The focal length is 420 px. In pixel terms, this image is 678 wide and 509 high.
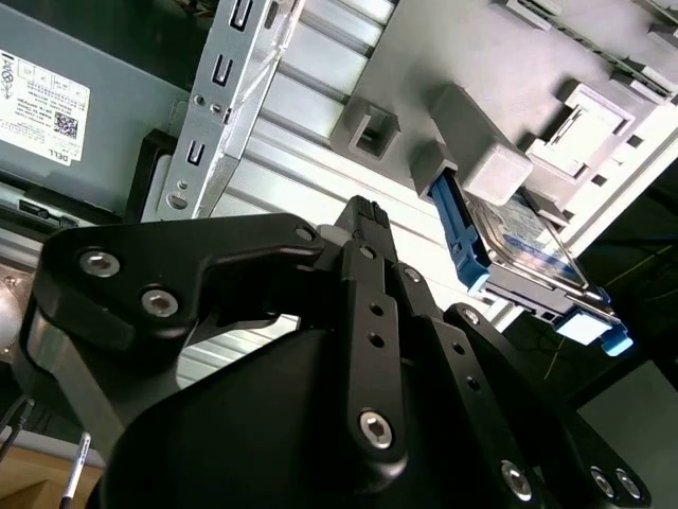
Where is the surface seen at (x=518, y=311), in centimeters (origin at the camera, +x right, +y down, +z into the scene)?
(19.9, 6.5, 45.9)

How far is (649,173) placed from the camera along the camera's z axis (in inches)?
14.38

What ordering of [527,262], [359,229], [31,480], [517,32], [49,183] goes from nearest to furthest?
[359,229] < [49,183] < [527,262] < [517,32] < [31,480]

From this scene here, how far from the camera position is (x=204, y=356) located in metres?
0.51

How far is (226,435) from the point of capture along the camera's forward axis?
0.201 ft

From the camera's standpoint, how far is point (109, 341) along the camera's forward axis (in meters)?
0.07

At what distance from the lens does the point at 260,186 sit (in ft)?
1.25

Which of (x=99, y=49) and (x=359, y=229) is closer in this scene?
(x=359, y=229)

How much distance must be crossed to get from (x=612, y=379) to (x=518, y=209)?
1.79 metres

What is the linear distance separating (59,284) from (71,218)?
0.554 feet

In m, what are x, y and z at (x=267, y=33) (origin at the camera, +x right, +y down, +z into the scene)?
(-0.031, -0.096, 0.183)

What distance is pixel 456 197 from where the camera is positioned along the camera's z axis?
0.969 feet

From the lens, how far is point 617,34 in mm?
299

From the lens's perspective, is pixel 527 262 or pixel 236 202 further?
pixel 236 202

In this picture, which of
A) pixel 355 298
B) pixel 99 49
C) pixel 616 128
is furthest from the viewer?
pixel 616 128

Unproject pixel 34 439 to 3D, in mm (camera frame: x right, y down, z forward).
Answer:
(-642, 396, 878)

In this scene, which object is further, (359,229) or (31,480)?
(31,480)

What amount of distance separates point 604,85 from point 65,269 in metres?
0.38

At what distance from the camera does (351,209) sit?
0.519ft

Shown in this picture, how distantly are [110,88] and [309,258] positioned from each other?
137 millimetres

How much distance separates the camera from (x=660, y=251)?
4.498 ft

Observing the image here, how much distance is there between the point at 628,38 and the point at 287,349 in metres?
0.35

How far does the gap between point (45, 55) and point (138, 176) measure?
0.06 metres
